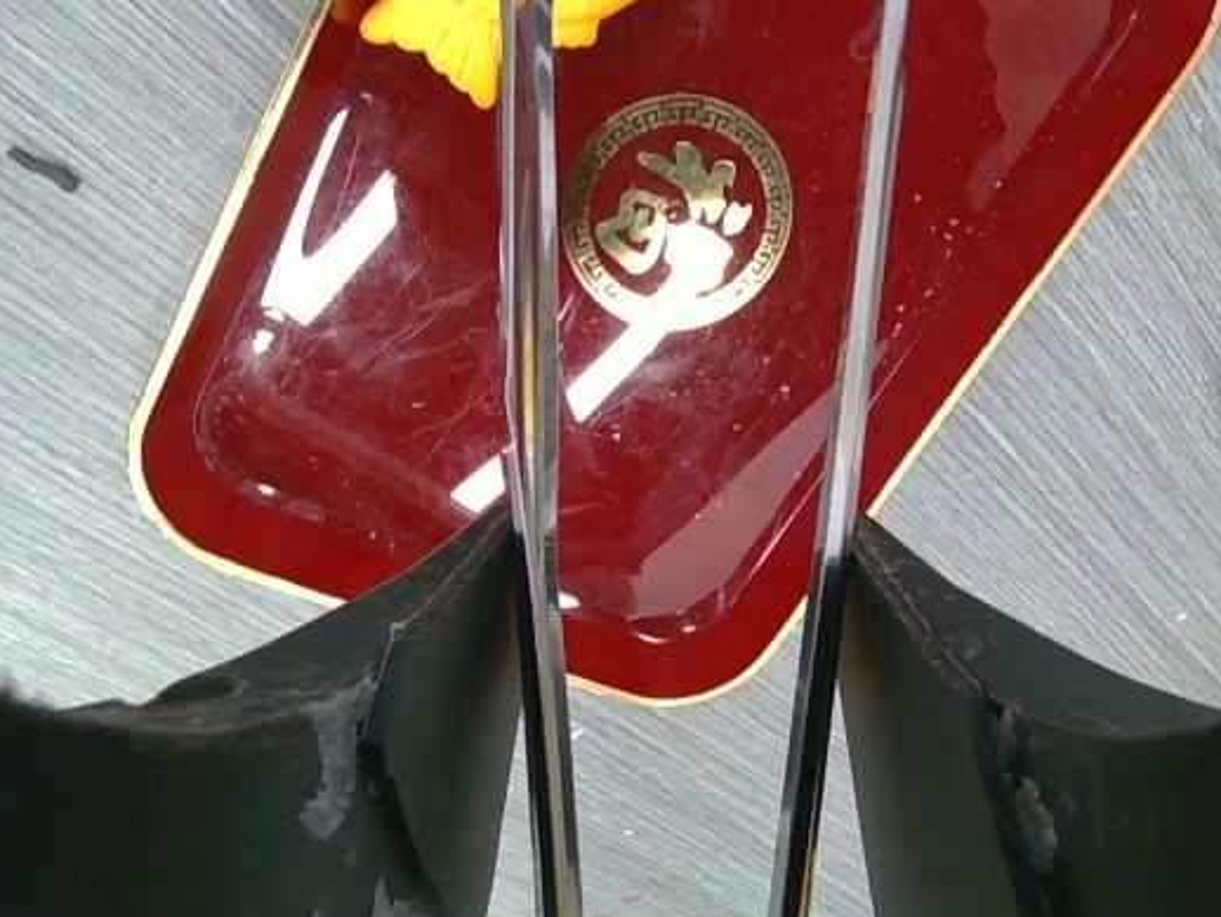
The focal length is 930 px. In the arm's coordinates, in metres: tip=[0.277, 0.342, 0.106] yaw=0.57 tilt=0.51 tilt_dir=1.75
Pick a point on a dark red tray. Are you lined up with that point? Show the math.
Dark red tray: at (314, 437)
Going straight down, the gripper lands at: (613, 348)
Error right in the image ≈ -0.073 m
Error up in the image ≈ -0.017 m
Image right, in the arm's axes = (cos(yaw), sin(yaw)) = (cos(0.57), sin(0.57)) = (0.842, 0.540)
Image up, in the arm's axes = (-sin(yaw), cos(yaw)) = (-0.540, 0.842)
Move = error right × image right + error up × image up = -0.073 × (0.842, 0.540) + (-0.017) × (-0.540, 0.842) = (-0.052, -0.054) m
New position = tip + move = (0.277, 0.342) + (-0.052, -0.054) = (0.225, 0.288) m
Length of the move = √((-0.052)² + (-0.054)²) = 0.075 m
Lined up (within 0.02 m)? 0.075 ≥ 0.02, so no
